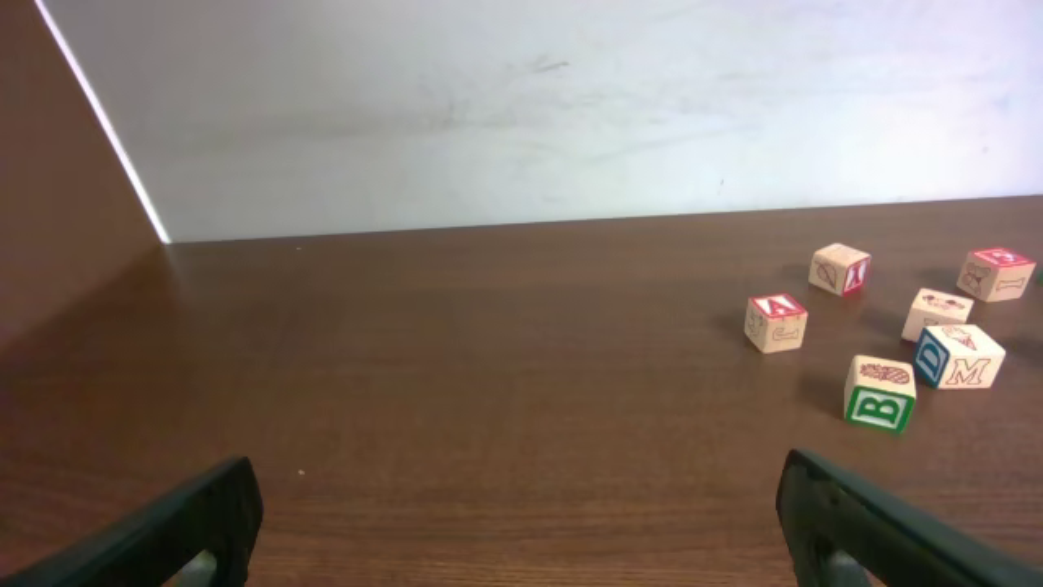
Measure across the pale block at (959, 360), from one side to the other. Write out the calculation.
Physical size: about 3.8 cm
Edge pixels: (959, 326), (959, 387)
Size in pixels = 387 - 326 = 61 px
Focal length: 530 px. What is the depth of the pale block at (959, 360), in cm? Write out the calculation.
Distance from the camera = focal length * physical size / size in pixels = 530 * 3.8 / 61 = 33.0 cm
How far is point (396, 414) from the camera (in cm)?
36.5
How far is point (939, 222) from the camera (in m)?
0.534
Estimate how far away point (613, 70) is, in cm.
54.3
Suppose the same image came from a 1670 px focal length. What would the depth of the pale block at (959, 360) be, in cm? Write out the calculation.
Distance from the camera = focal length * physical size / size in pixels = 1670 * 3.8 / 61 = 104.0 cm
